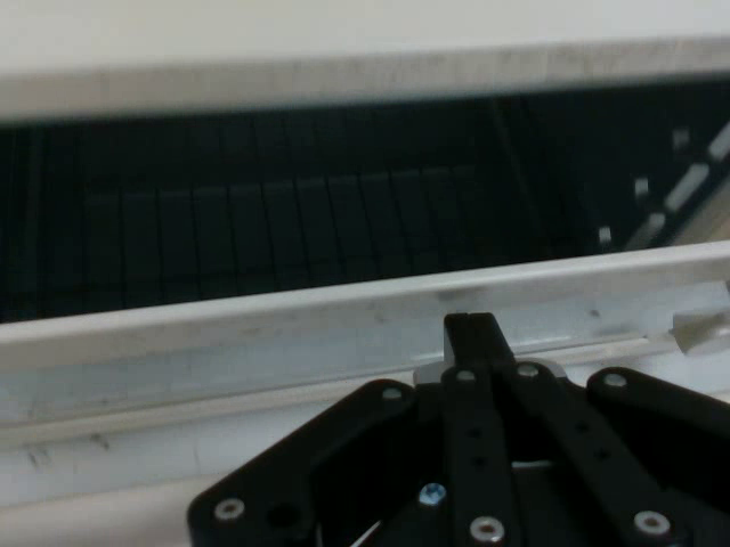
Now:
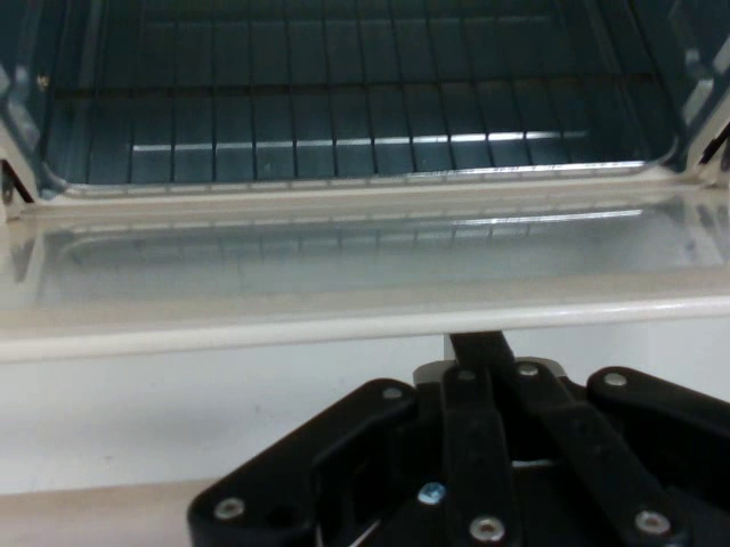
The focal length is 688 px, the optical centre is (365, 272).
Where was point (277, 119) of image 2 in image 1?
[225, 295]
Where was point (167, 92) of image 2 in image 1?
[115, 277]
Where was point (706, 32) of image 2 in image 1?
[611, 218]
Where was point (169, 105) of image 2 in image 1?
[118, 291]
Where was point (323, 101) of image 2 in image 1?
[268, 273]
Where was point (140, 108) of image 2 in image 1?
[90, 297]
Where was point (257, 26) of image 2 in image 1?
[198, 196]
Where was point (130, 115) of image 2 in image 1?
[81, 306]
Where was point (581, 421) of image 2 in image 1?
on the gripper
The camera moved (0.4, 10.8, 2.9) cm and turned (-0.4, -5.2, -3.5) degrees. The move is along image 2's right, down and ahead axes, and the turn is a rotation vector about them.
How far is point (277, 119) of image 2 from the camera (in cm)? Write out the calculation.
Match in image 1: (225, 295)
Lens distortion: small
Without the rotation = (225, 295) rotated by (0.4, 5.2, 3.5) degrees = (288, 283)
Disparity in y = 283 − 119 = 164 px
Pixels from centre = 283 − 272 = 11 px
Depth = (focal length × move down − pixels from centre × move ahead) ÷ disparity = (688 × 10.8 − 11 × 2.9) ÷ 164 = (7430.4 − 31.9) ÷ 164 = 7398.5 ÷ 164 = 45.1 cm
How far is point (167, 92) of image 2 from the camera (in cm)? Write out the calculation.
Match in image 1: (115, 277)
Lens distortion: small
Without the rotation = (115, 277) rotated by (0.4, 5.2, 3.5) degrees = (184, 259)
Disparity in y = 259 − 92 = 167 px
Pixels from centre = 259 − 272 = -13 px
Depth = (focal length × move down − pixels from centre × move ahead) ÷ disparity = (688 × 10.8 − (-13) × 2.9) ÷ 167 = (7430.4 − (-37.7)) ÷ 167 = 7468.1 ÷ 167 = 44.7 cm
